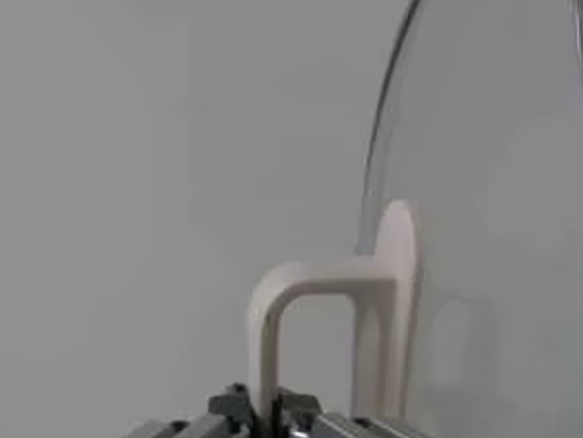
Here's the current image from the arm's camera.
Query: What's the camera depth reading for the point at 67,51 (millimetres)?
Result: 502
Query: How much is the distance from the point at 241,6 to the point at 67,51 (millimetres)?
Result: 144
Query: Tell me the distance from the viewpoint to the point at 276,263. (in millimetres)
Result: 546
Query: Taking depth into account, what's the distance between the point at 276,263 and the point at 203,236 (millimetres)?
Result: 67
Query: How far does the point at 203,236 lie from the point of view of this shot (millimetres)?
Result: 538
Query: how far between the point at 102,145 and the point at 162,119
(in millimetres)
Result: 55
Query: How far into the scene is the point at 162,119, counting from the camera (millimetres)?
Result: 516
